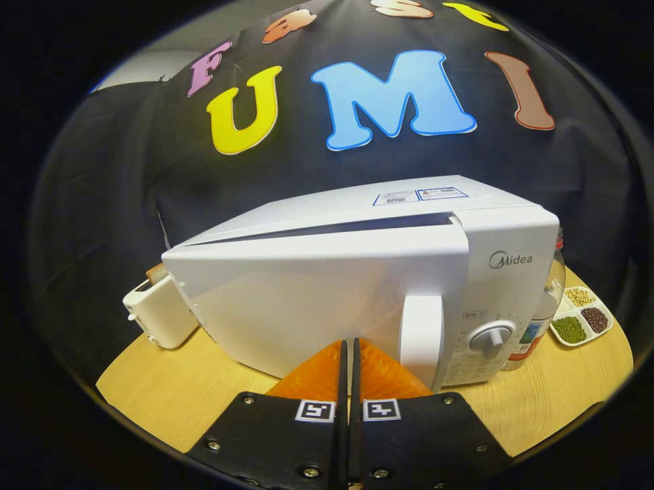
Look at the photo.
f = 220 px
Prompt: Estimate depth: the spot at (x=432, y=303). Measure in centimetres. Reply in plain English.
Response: The spot at (x=432, y=303) lies at roughly 10.2 cm from the camera.

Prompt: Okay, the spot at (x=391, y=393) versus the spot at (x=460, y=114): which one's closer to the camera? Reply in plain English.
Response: Comparing the spot at (x=391, y=393) with the spot at (x=460, y=114), the nearer to the camera is the spot at (x=391, y=393).

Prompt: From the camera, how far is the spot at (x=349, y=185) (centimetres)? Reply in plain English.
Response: From where the picture was taken, the spot at (x=349, y=185) is about 51.4 cm away.

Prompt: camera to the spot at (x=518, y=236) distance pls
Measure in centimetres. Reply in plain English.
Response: Seen from the camera, the spot at (x=518, y=236) lies at a depth of 8.7 cm.

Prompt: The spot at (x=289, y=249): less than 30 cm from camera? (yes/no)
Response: yes

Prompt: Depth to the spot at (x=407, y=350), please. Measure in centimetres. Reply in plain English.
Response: In this image, the depth of the spot at (x=407, y=350) is roughly 9.4 cm.

